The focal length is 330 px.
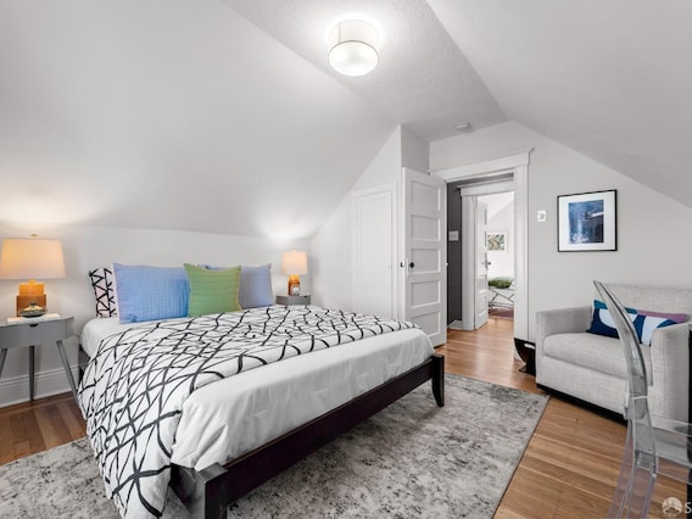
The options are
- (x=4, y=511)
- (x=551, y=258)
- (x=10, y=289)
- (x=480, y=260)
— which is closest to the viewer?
(x=4, y=511)

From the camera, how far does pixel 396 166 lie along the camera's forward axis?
375 centimetres

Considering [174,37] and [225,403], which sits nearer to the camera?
[225,403]

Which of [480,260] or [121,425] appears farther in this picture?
[480,260]

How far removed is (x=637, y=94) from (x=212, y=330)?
8.61 feet

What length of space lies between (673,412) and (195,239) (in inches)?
157

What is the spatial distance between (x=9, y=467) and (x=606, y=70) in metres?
3.55

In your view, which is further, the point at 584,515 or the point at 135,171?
the point at 135,171

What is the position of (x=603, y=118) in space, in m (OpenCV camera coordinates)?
(1.62, -0.88, 2.03)

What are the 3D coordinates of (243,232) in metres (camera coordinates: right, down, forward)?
(-1.20, -0.32, 3.90)

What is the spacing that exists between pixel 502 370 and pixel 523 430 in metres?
1.13

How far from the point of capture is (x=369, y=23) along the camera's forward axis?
82.2 inches

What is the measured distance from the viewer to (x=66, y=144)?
2314mm

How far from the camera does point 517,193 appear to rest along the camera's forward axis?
135 inches

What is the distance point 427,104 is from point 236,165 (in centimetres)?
191

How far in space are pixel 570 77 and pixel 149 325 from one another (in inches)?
118

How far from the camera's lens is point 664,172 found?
2183 mm

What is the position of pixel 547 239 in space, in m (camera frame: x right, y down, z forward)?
(2.03, -0.20, 3.26)

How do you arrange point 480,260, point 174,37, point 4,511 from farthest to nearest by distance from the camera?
1. point 480,260
2. point 174,37
3. point 4,511

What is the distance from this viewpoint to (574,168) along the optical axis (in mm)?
3074

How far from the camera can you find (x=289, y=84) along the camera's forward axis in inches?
107

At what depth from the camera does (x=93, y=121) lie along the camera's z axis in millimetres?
2275

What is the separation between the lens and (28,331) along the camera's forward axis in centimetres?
220
